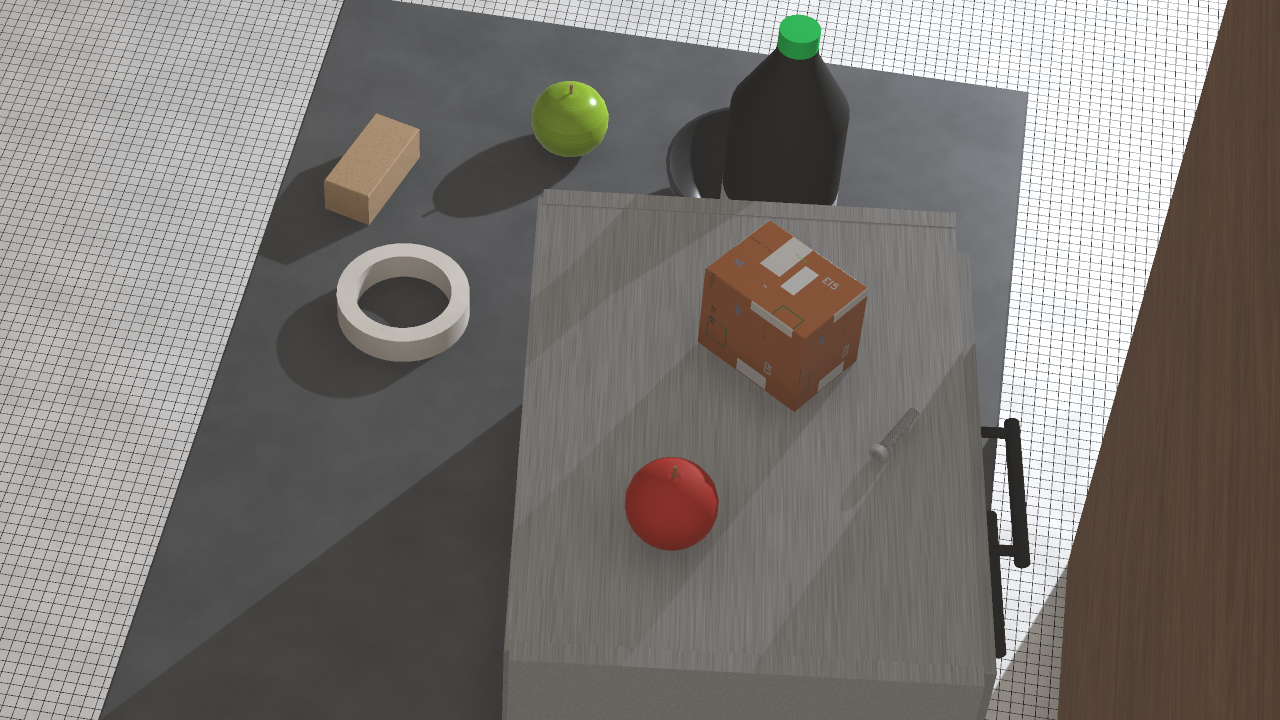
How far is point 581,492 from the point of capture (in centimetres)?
177.6

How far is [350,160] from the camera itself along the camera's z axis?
7.314ft

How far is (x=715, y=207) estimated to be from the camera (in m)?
1.949

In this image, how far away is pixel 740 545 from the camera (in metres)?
1.754

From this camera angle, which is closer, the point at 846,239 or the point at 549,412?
the point at 549,412

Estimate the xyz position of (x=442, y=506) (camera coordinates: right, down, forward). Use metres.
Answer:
(-0.147, 0.109, 2.046)

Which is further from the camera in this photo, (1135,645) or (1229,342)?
(1135,645)

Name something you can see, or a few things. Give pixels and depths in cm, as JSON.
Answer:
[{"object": "box", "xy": [782, 315], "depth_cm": 178.5}]

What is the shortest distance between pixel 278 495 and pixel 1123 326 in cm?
133.9

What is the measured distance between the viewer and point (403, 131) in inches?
88.75

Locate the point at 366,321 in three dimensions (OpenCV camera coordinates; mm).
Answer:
(-213, -30, 2130)

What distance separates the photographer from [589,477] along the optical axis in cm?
178.4

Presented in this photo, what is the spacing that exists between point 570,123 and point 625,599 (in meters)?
0.632

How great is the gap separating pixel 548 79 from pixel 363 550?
0.524m

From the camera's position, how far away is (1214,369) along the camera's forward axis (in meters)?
2.037

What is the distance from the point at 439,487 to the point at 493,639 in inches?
5.68

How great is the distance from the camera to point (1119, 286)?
10.292 feet

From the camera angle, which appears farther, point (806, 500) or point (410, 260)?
point (410, 260)
